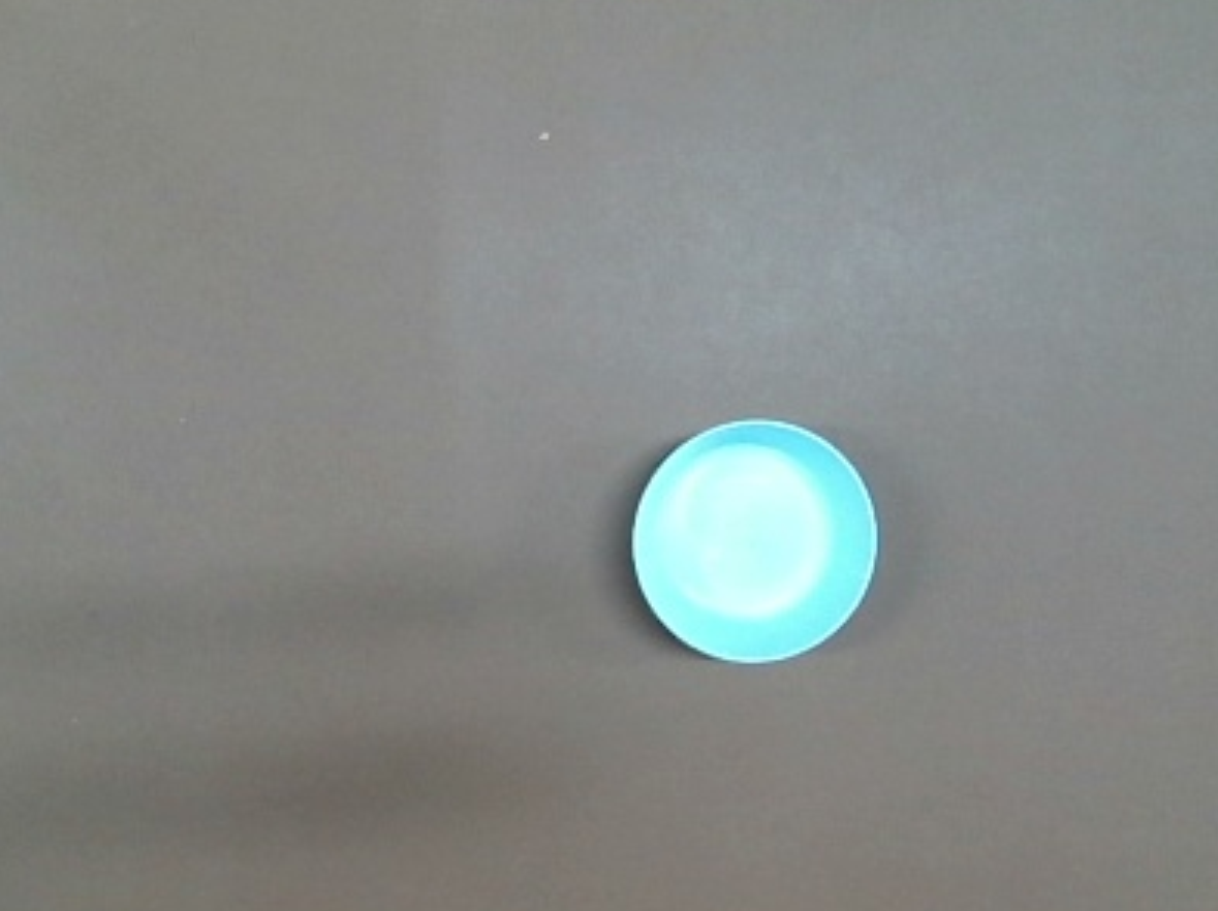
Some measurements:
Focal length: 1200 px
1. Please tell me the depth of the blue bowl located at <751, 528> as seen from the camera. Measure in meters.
0.629 m, roughly.
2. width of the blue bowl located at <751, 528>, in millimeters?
Around 122 mm across.
